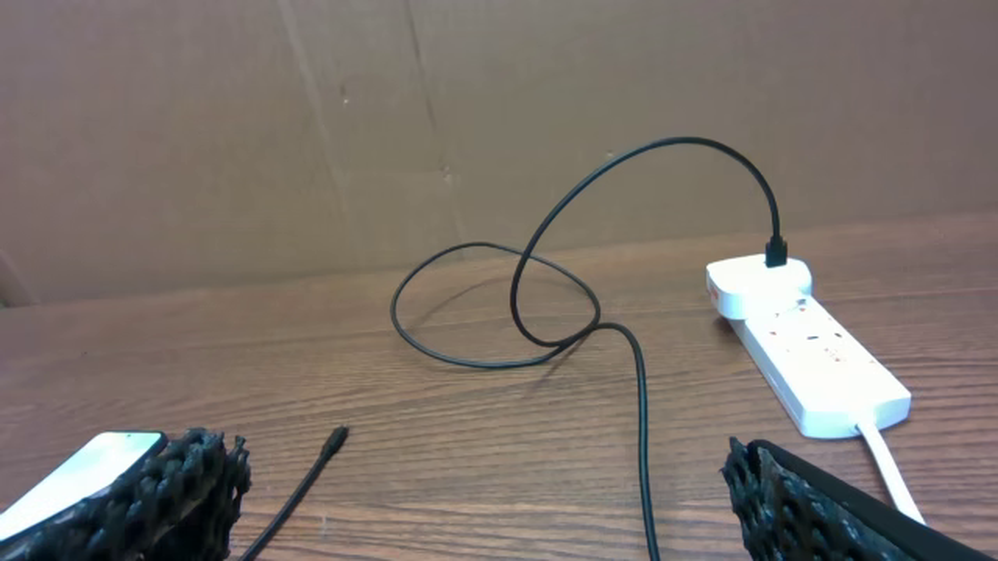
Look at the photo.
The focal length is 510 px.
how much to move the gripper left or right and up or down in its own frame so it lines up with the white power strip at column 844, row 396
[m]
Go 0.209 m right and 0.119 m down.
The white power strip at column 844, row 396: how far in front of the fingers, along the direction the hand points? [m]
Still 0.175 m.
